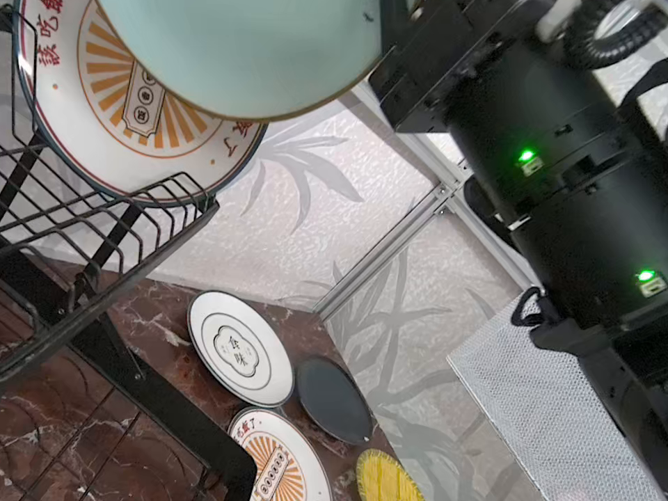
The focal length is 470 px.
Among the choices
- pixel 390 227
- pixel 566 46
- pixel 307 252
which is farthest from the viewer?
pixel 390 227

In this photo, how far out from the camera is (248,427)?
23.36 inches

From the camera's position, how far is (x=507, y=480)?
2.660ft

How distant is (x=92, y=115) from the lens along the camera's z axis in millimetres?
365

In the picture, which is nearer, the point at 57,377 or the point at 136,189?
the point at 136,189

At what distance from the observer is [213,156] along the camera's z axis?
0.366 metres

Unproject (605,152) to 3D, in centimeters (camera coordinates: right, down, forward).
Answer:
(10.0, -3.3, 18.8)

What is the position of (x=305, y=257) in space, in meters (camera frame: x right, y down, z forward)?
(-0.059, 0.015, 0.917)

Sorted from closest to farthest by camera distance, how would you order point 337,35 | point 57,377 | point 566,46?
point 566,46
point 337,35
point 57,377

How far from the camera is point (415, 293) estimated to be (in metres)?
0.978

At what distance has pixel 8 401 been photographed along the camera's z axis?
0.391m

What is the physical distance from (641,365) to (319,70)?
0.205 metres

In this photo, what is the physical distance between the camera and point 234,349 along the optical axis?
69.5 cm

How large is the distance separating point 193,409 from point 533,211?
38.5 centimetres

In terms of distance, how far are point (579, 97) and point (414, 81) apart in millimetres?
62

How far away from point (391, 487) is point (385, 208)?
479 mm

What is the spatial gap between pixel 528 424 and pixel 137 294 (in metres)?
0.651

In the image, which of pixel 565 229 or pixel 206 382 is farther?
pixel 206 382

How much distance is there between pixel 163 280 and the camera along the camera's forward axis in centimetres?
71.2

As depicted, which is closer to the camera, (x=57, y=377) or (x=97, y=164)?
(x=97, y=164)

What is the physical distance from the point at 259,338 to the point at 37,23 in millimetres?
516

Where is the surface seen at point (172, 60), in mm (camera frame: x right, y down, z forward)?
(-96, -103, 276)

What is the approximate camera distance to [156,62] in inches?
10.78
